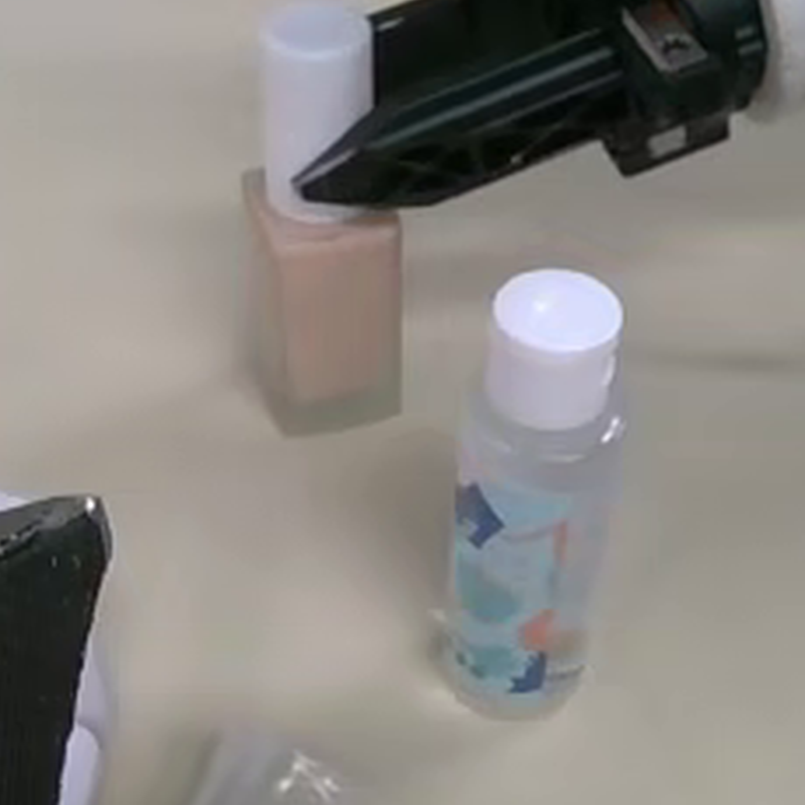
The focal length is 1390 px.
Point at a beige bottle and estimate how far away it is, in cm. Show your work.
Position in the image: (327, 264)
Opposite edges: (309, 5), (335, 428)
Span in pixels = sqrt((335 - 309)**2 + (428 - 5)**2) = 424 px
Actual span ~ 10.5 cm
Depth = focal length * actual span / span in pixels = 1390 * 10.5 / 424 = 34.4 cm
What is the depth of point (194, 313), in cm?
39.0
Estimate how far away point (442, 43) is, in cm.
31.3
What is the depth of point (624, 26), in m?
0.29
